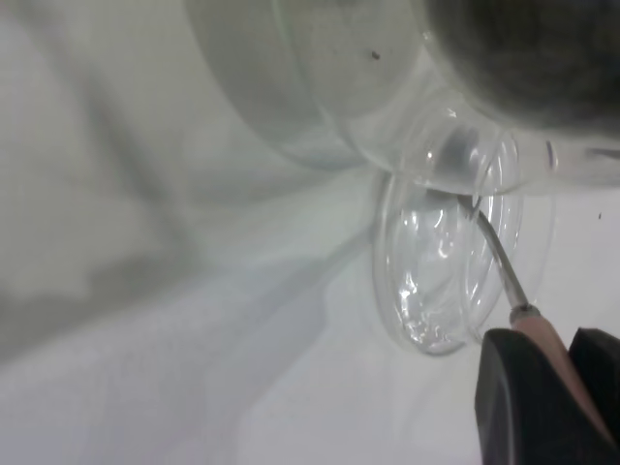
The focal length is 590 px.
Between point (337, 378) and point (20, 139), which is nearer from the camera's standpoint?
point (20, 139)

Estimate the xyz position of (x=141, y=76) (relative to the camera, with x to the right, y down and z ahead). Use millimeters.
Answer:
(-36, -33, 122)

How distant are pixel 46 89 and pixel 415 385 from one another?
17.9cm

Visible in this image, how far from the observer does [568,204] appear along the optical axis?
1.009 feet

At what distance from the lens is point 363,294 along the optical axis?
19.8 cm

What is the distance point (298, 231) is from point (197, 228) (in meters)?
0.037

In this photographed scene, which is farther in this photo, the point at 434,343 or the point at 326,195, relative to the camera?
the point at 434,343

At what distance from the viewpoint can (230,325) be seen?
153 millimetres

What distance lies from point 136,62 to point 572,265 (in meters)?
0.277

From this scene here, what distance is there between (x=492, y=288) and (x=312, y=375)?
114 millimetres

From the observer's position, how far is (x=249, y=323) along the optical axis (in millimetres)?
159

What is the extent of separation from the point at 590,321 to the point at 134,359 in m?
0.325

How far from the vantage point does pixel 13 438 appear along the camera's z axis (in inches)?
4.49

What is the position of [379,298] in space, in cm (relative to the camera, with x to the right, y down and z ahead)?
(2.2, 2.1, 20.6)

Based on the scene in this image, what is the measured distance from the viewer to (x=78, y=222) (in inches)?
4.60

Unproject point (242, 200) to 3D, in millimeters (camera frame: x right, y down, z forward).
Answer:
(-19, -10, 150)

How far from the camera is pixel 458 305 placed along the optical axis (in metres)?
0.247

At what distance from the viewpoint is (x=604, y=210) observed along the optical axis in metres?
0.358

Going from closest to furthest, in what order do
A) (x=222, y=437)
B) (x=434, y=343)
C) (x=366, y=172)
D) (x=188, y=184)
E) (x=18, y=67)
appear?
(x=18, y=67) → (x=188, y=184) → (x=222, y=437) → (x=366, y=172) → (x=434, y=343)

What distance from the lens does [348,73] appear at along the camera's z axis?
17.0 centimetres

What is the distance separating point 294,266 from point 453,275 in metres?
0.092

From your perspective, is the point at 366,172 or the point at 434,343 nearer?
the point at 366,172

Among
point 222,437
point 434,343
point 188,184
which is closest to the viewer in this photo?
point 188,184
